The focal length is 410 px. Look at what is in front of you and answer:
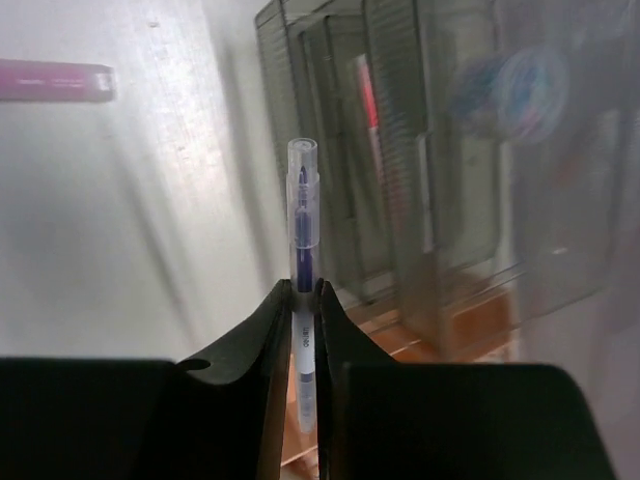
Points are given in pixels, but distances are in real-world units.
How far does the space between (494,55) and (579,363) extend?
0.439 metres

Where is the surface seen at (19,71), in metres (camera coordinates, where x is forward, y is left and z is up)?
(0.258, 0.191, 0.108)

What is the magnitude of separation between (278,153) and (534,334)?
44.9 centimetres

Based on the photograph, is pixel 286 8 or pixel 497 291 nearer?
pixel 286 8

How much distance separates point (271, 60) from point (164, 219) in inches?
6.19

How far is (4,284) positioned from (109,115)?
0.144m

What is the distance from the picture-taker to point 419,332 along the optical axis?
1.305 ft

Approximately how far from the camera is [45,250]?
0.973 ft

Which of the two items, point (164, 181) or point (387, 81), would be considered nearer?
point (387, 81)

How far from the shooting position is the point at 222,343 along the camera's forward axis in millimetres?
88

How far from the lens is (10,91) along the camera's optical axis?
0.258m

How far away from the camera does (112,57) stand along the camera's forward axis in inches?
11.35

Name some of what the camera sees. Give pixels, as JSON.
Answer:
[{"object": "transparent drawer box", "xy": [405, 197]}, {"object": "slim clear plastic pen", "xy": [301, 206]}]

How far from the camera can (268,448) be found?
0.245ft

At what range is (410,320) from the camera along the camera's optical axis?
1.315 ft

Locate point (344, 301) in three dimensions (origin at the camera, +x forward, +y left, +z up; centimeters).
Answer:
(41.2, -2.5, -6.2)

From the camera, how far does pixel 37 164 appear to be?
0.283 m

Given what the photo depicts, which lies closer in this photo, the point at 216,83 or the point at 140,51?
the point at 140,51
